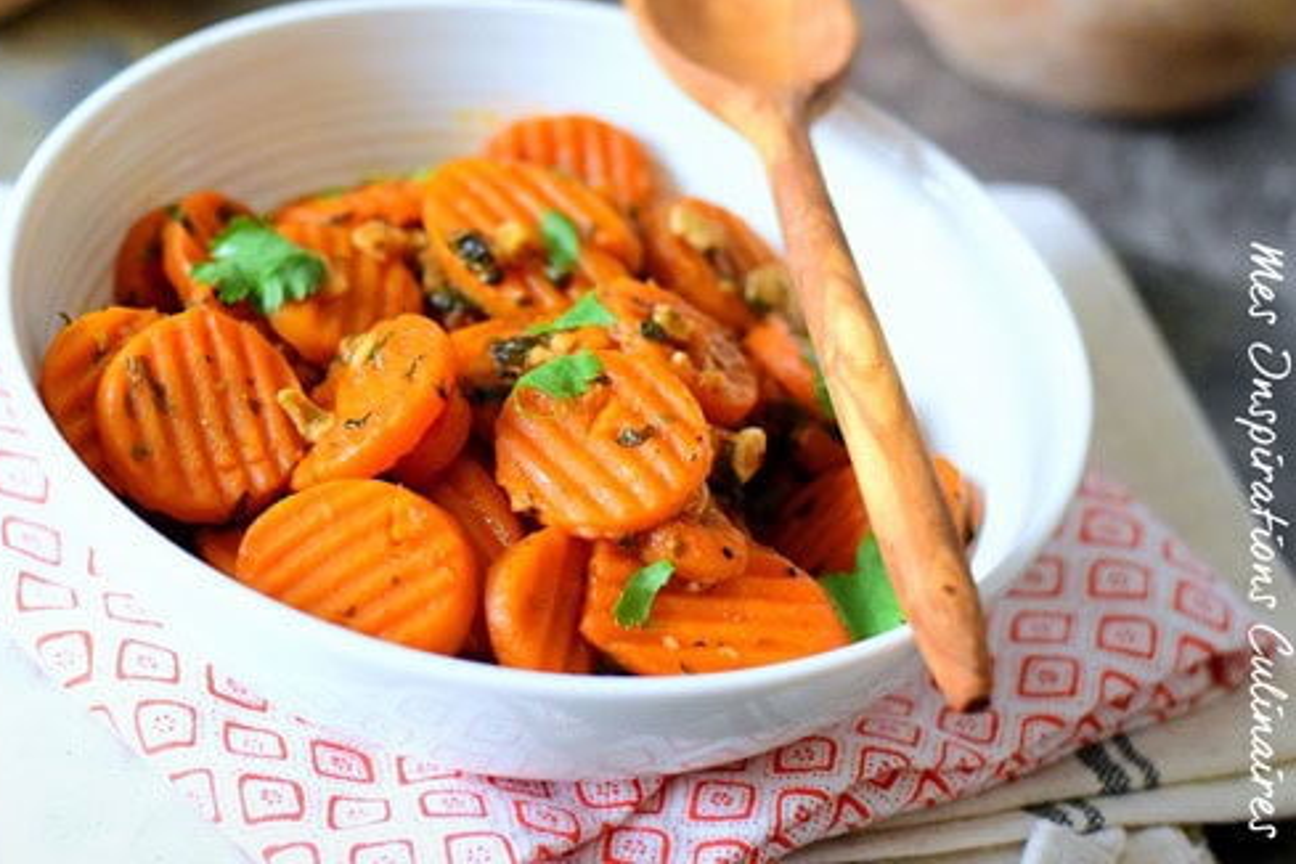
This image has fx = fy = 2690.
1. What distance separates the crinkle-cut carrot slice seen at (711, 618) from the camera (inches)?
Around 17.4 in
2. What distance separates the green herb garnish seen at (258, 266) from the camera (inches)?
Around 18.9 in
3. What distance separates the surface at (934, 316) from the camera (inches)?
Around 20.0 in
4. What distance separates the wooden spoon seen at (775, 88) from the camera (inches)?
Around 20.3 in
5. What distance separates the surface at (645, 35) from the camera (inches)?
Around 20.9 in
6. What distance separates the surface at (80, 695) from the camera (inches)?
Around 17.8 in
